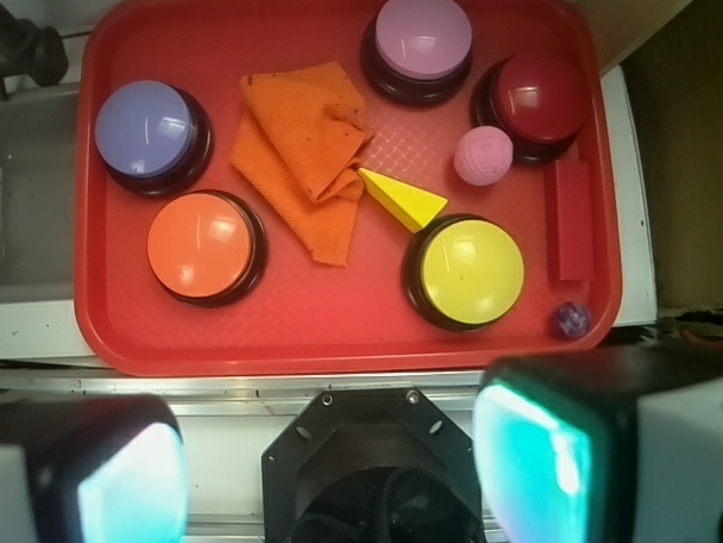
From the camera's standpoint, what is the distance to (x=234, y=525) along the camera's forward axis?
11.14 inches

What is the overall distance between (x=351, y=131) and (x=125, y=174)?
0.16 meters

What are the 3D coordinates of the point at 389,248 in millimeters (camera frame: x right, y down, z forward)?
(22, -18, 304)

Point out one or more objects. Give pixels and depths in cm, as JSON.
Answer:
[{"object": "pink ball", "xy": [484, 154], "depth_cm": 28.0}, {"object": "red tray", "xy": [332, 350], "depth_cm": 29.4}, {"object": "pink button", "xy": [422, 36], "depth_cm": 27.6}, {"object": "orange button", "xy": [202, 242], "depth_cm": 26.2}, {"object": "blue-violet button", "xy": [148, 130], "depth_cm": 26.0}, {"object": "red button", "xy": [539, 100], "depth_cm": 28.5}]

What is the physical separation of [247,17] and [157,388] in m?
0.30

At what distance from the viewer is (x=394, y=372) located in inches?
11.70

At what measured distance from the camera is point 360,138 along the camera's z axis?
0.931 feet

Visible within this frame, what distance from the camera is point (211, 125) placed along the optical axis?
0.29m

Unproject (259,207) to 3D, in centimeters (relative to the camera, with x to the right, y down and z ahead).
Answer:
(-7.7, -4.9, 29.7)

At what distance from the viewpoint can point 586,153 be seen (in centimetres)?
31.3

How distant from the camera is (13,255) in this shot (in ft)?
0.95

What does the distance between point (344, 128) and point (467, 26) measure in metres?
0.11

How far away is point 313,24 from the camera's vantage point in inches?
12.12

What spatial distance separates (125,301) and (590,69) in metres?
0.41

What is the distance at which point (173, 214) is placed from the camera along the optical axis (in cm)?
26.1
